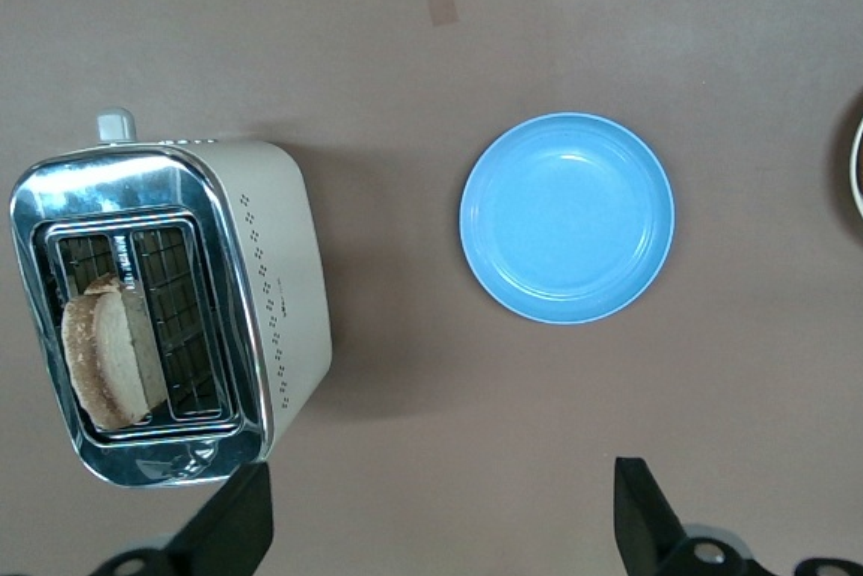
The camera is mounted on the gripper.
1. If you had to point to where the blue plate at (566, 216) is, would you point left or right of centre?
right
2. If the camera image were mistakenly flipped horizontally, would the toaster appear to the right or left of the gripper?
right
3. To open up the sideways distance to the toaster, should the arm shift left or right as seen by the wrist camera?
right
